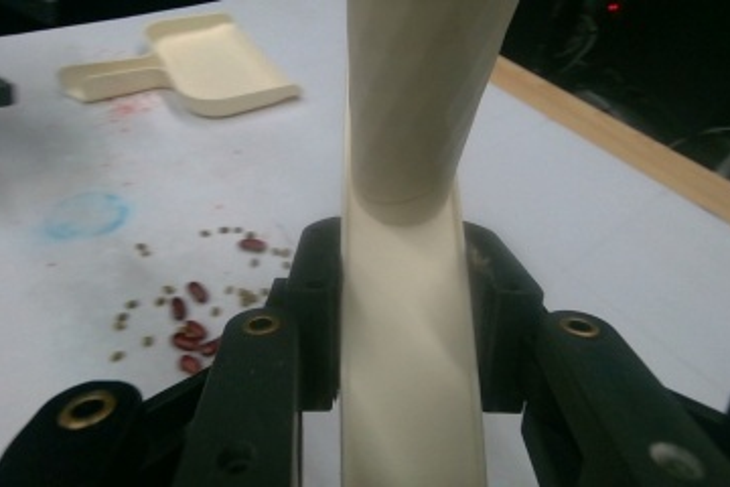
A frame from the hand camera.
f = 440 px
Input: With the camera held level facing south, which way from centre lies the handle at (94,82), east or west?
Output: east
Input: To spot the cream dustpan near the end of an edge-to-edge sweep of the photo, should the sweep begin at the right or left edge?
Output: right
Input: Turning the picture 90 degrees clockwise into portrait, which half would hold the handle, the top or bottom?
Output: top
